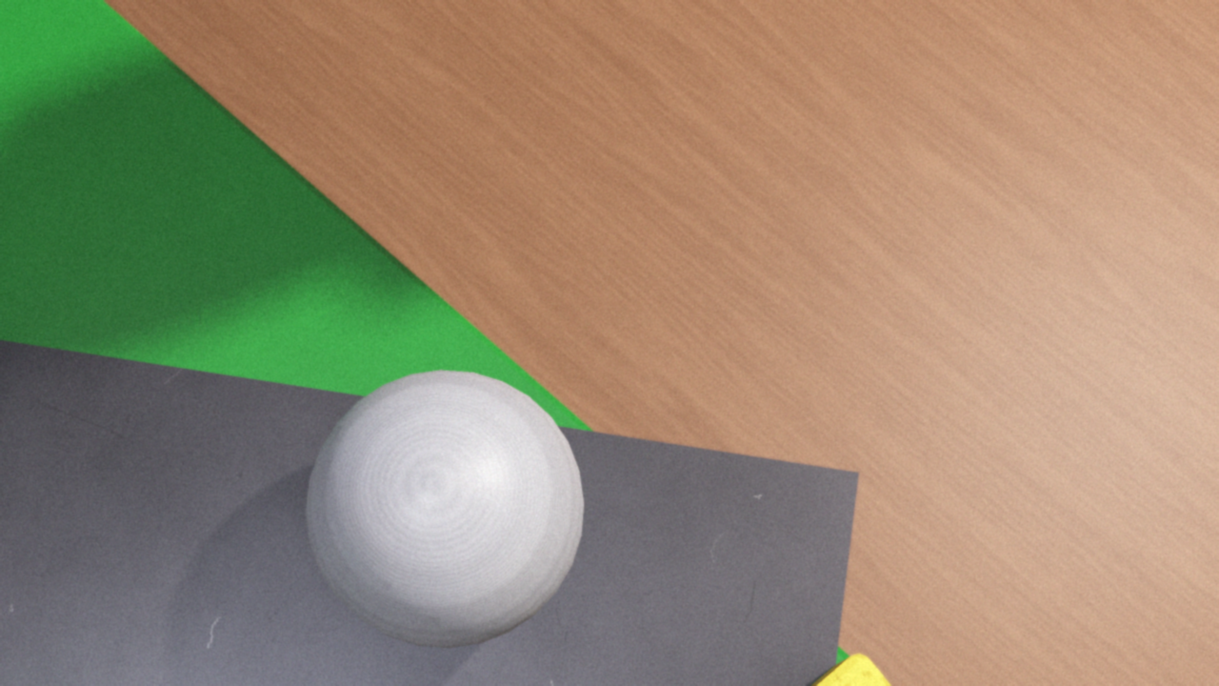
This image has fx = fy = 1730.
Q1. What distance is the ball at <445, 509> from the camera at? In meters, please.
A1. 0.386 meters.

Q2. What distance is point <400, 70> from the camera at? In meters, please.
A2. 1.186 meters.

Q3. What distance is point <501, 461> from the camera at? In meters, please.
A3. 0.393 meters.

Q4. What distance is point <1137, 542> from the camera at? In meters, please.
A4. 1.107 meters.

